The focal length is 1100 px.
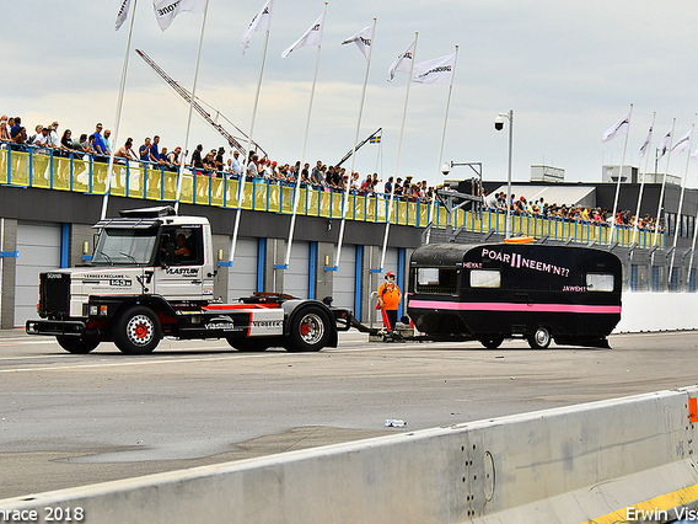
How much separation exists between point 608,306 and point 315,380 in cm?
1481

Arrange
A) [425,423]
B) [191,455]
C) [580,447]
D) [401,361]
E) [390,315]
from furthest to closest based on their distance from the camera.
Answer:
[390,315], [401,361], [425,423], [191,455], [580,447]

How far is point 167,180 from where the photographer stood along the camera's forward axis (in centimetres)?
3763

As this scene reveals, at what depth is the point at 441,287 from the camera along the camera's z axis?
2863cm

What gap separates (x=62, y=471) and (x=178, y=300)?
44.1 ft

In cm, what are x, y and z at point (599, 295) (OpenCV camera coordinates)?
(671, 91, 2967)

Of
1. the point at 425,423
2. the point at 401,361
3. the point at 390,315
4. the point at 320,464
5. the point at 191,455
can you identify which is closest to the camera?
the point at 320,464

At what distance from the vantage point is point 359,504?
5.55 meters

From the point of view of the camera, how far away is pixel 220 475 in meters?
4.80

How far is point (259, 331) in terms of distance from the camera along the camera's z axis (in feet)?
75.3

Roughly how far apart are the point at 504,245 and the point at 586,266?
259 centimetres

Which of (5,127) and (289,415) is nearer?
(289,415)

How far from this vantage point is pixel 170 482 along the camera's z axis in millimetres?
4587

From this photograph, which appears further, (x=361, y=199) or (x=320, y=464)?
(x=361, y=199)

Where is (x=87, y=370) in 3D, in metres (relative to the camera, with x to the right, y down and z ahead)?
(-4.25, 1.77, 17.87)

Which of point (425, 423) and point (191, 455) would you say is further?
point (425, 423)

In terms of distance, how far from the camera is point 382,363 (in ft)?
69.6

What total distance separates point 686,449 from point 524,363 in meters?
14.0

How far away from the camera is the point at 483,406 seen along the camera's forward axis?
13739 millimetres

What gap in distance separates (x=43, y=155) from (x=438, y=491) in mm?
29655

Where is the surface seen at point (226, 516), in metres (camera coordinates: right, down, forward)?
(-0.54, 1.12, 4.84)

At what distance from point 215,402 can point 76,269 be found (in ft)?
28.4

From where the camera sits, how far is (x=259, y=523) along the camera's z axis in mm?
4998
